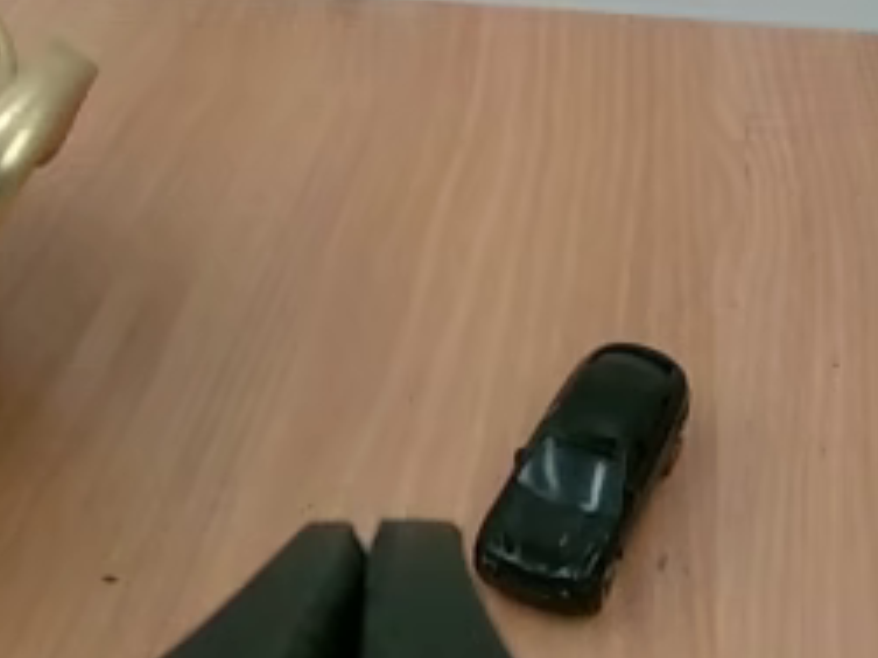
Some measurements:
Is the car less than 0.05 meters in width? yep
Centring the car horizontally in the frame: does it need to travel right or left? left
